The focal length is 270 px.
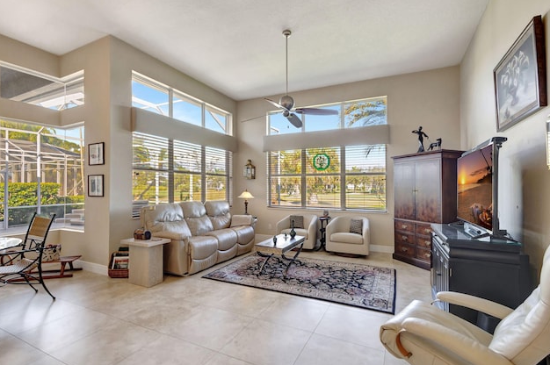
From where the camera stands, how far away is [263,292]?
3433 millimetres

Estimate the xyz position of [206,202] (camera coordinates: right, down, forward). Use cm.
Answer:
(-144, 42, 565)

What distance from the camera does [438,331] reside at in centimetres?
136

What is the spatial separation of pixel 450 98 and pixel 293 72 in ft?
9.97

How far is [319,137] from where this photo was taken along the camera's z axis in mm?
6164

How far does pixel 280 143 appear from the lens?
6519 millimetres

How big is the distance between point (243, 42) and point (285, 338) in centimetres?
411

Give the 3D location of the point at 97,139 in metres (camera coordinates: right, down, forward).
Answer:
(-2.82, -0.68, 4.24)

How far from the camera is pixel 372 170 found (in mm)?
5778

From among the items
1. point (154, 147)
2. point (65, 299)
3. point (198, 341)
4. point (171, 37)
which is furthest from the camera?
point (154, 147)

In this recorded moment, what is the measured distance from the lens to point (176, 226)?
4.41 meters

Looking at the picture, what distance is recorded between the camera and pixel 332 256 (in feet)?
17.2

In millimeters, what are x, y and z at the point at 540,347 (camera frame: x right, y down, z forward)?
(1165, 722, 1165)

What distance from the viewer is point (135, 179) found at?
4571 mm

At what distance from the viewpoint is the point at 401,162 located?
16.3 feet

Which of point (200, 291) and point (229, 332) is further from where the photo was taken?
point (200, 291)

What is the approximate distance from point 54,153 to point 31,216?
1.14m

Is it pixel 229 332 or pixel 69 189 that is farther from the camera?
pixel 69 189

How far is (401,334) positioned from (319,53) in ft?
14.3

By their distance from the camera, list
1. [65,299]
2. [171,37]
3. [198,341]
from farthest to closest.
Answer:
[171,37] > [65,299] > [198,341]

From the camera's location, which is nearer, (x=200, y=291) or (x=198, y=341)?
(x=198, y=341)

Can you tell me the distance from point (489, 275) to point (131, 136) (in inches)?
197

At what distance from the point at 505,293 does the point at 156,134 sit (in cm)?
513
